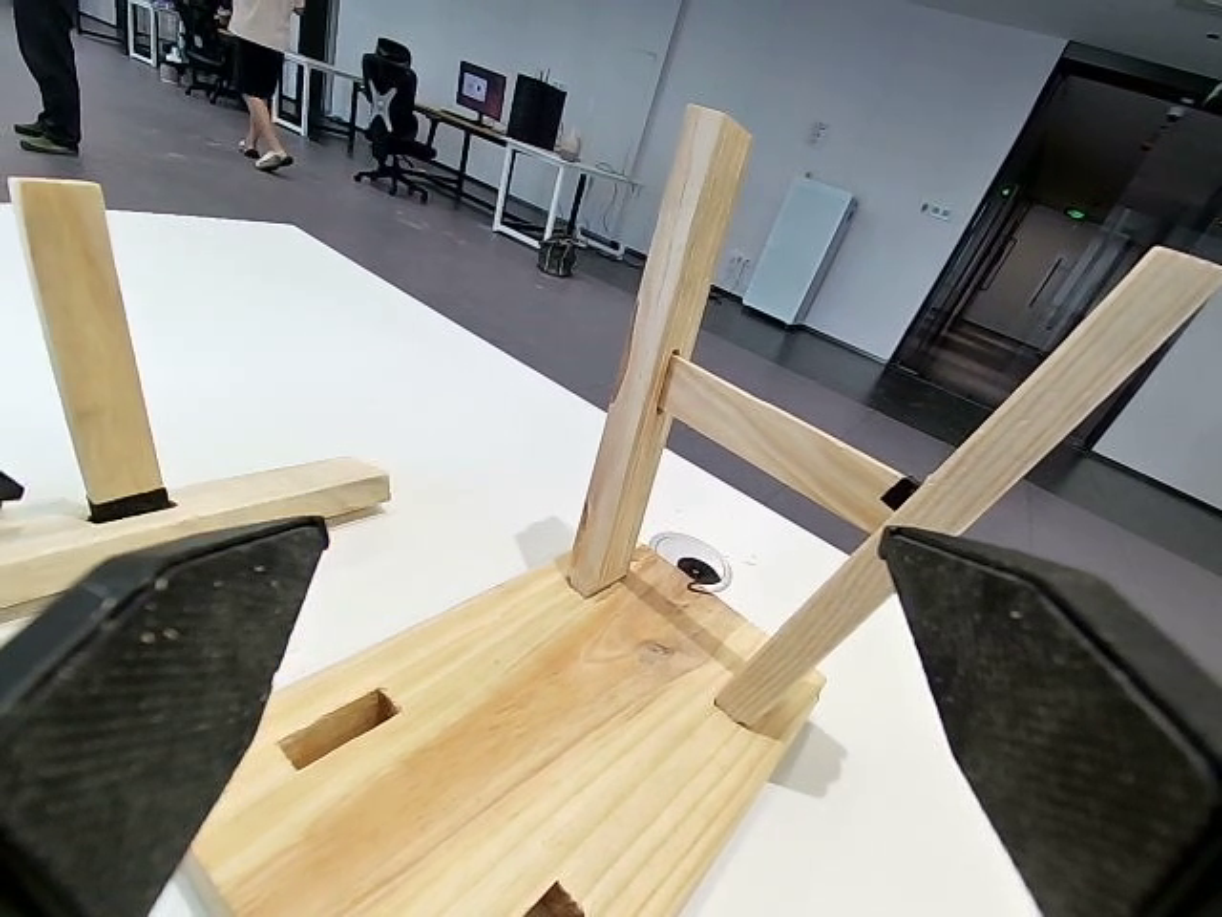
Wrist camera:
What would a ruler say the wooden bar at pixel (x=808, y=459) is, lengthwise? No need to be exact.
0.10 m
How far from the camera would you say the wooden bar at pixel (x=808, y=459) is? No need to be exact.
0.23 m
